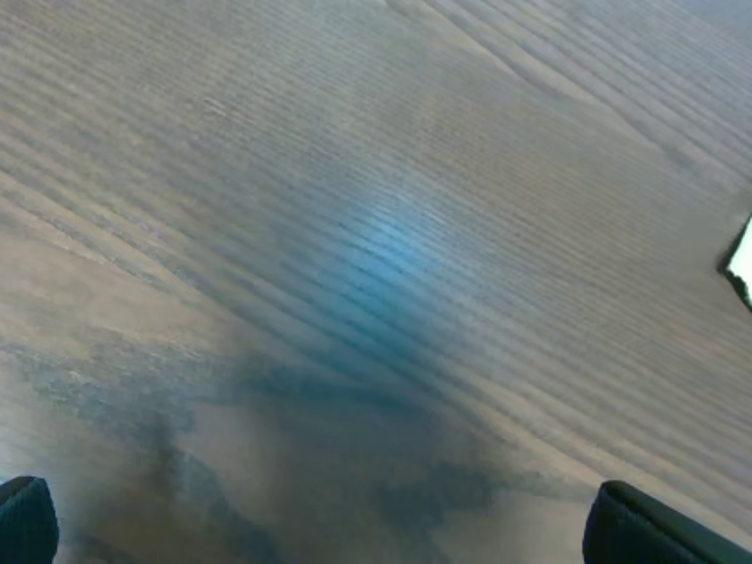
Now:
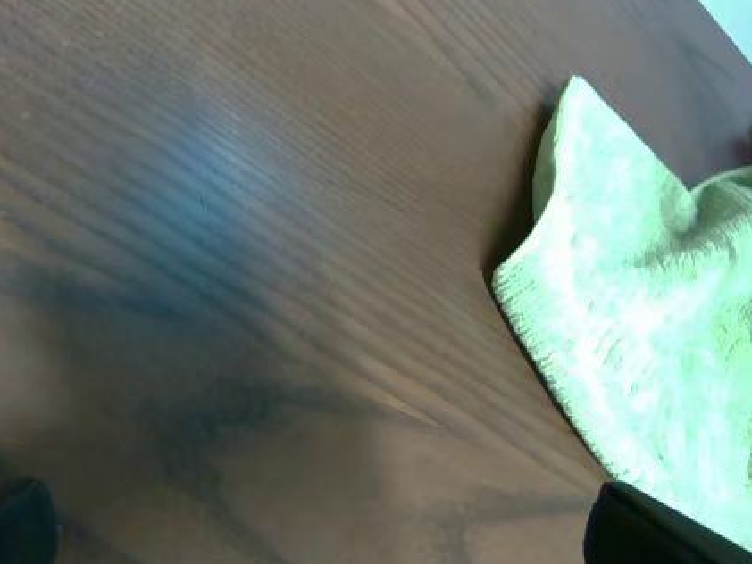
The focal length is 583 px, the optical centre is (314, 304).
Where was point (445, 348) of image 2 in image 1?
[670, 433]
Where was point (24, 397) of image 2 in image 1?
[280, 479]
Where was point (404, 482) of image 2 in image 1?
out of view
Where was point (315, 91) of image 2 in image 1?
[510, 186]
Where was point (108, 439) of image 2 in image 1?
[348, 520]
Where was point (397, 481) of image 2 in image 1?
out of view
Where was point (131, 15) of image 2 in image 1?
[347, 145]
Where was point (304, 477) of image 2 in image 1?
out of view
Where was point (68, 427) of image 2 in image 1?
[316, 507]
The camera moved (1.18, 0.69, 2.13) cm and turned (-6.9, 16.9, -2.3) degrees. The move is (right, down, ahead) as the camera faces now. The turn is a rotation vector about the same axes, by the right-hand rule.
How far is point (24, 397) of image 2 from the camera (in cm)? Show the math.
Same point in image 1: (280, 479)
Lens distortion: small
Corrected for the turn = (280, 479) rotated by (6.9, -16.9, 2.3) degrees = (97, 408)
Parallax in x = 97 - 24 = 73 px
Pixels from centre = 97 - 314 = -217 px
Depth = (focal length * move right - pixels from centre * move ahead) / parallax = (583 * 1.18 - (-217) * 2.13) / 73 = (687.94 - (-462.21)) / 73 = 1150.15 / 73 = 15.8 cm
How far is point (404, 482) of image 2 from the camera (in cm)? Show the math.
Same point in image 1: out of view, so can't triangulate
Depth by eye: about 21.2 cm
